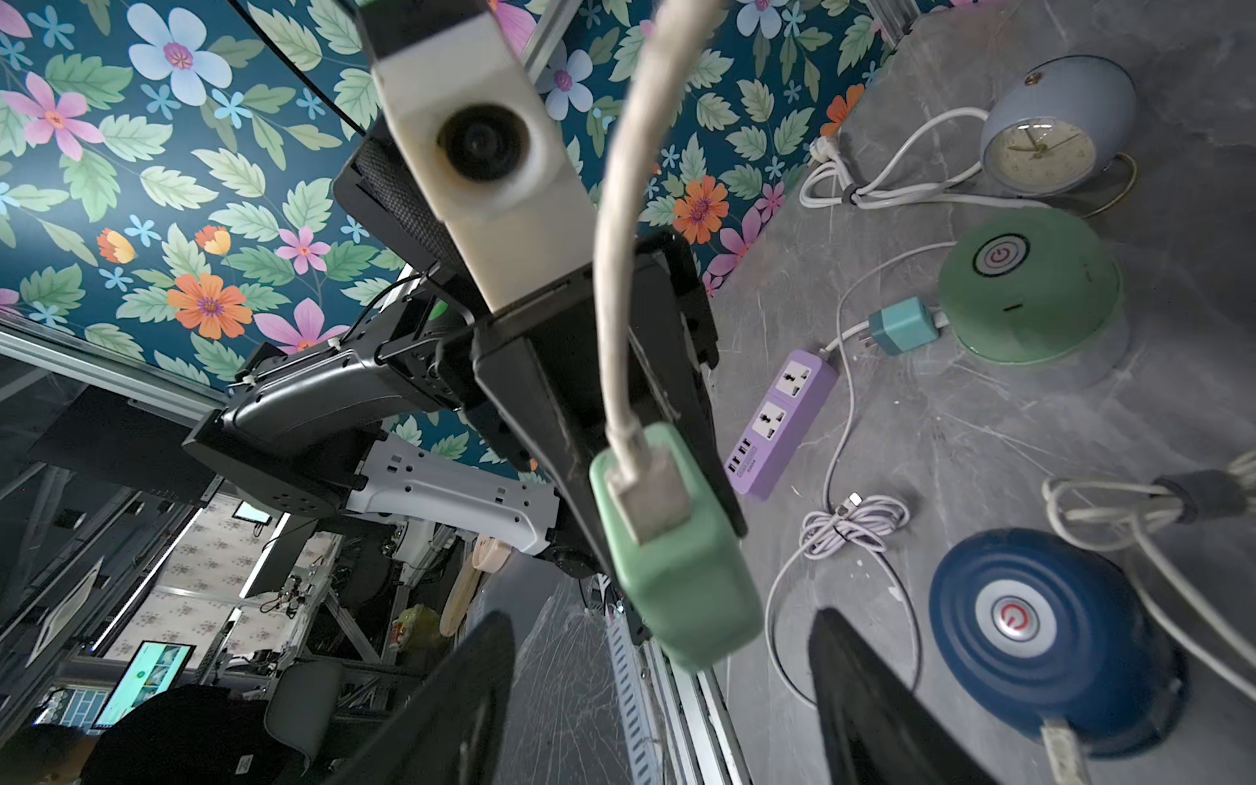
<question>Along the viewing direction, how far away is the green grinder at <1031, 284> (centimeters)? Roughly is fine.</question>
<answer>26 centimeters</answer>
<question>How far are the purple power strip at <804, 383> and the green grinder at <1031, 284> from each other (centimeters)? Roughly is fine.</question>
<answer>22 centimeters</answer>
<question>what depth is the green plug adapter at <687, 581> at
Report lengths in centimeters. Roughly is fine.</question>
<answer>8 centimeters</answer>
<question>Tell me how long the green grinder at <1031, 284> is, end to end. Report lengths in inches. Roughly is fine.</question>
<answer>5 inches</answer>
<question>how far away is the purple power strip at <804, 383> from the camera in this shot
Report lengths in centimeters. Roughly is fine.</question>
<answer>46 centimeters</answer>
